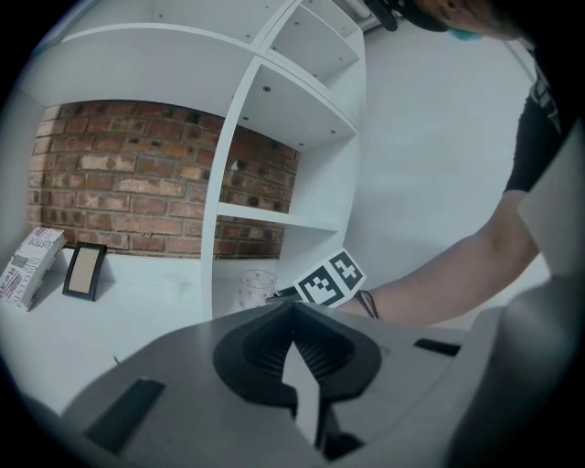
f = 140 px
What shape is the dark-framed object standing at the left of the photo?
Rectangular
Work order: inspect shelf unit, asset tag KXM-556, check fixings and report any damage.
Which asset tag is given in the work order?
The asset tag is KXM-556.
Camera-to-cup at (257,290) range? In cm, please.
~28.0 centimetres
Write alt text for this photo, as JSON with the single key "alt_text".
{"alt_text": "Fisheye view of white shelves against a brick-patterned backing, with a person's arm reaching in from the right."}
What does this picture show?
A wide-angle view over a grey gripper shows a white shelf unit with brick behind it, a few small items on the left, and a person's arm beside black-and-white square markers.
